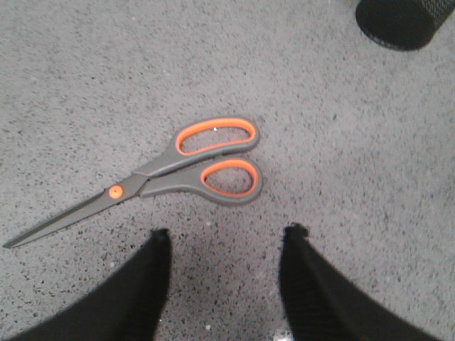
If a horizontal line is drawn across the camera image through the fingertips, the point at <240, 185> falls above it.
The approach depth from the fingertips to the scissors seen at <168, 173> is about 0.154m.
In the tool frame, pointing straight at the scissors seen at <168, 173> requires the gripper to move down.
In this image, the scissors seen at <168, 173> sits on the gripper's left.
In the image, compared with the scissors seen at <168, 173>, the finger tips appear lower.
